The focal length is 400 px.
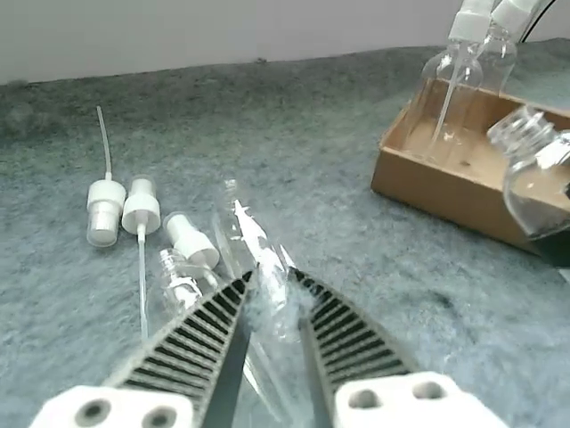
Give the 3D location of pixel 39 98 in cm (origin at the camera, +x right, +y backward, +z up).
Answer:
(-22.6, -37.1, 10.6)

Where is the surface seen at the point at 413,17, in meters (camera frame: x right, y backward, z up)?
(0.161, -0.504, 0.245)

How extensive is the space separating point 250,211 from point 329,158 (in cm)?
9.5

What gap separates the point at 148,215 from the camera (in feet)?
0.834

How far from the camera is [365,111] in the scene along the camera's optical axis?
1.328 ft

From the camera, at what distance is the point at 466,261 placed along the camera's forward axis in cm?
26.8

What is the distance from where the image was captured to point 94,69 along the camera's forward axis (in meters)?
0.405

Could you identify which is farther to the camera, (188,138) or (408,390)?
(188,138)

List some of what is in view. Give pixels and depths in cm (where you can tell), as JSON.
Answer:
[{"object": "loose spray tops", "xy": [104, 207], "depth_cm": 25.3}, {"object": "bare bottle", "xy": [255, 240]}, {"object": "worktop", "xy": [373, 259], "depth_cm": 26.3}]

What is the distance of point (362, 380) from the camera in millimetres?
85

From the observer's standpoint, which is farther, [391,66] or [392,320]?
[391,66]

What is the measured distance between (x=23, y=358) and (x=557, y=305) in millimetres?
300

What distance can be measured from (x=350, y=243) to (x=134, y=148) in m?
0.191

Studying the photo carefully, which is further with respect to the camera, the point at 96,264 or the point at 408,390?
the point at 96,264

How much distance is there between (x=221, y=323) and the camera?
0.343 ft

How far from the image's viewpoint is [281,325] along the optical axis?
114 mm

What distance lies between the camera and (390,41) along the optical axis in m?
0.516

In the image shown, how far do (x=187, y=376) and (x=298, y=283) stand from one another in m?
0.043
